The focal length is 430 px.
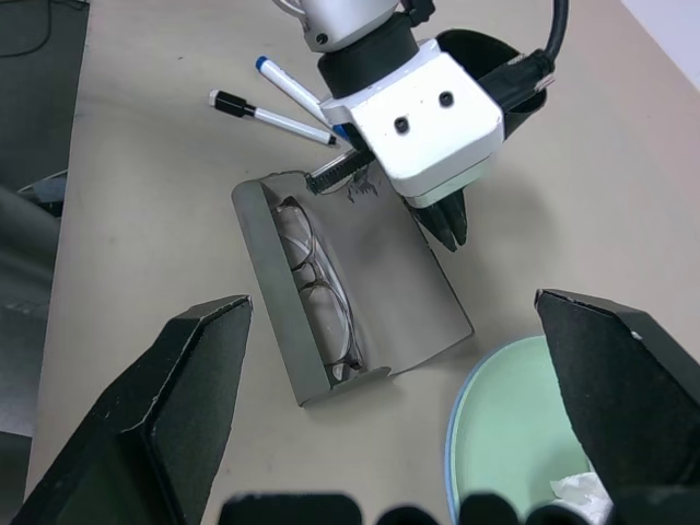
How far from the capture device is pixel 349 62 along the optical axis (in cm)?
19.2

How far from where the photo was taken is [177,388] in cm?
6.6

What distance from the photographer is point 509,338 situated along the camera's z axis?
0.995 feet

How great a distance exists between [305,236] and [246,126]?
0.398 ft

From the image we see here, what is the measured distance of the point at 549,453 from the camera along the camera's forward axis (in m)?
0.257

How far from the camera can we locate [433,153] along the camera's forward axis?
0.539ft

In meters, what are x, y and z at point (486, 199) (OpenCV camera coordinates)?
(0.121, -0.054, 0.365)

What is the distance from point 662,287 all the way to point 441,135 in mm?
319

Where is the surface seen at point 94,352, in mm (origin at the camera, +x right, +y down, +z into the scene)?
(-139, 50, 238)

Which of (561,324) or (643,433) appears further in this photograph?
(561,324)

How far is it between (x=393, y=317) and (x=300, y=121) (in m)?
0.186

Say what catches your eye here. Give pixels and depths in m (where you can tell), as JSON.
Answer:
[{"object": "glasses", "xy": [316, 287]}, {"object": "open grey case", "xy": [406, 280], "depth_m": 0.292}, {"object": "black cup", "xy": [469, 48]}]

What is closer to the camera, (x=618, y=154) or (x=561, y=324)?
(x=561, y=324)

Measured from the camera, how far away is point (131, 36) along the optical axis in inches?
14.29

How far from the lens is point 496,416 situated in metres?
0.261

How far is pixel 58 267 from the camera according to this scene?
0.257 metres

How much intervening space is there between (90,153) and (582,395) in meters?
0.329

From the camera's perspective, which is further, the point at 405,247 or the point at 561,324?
the point at 405,247
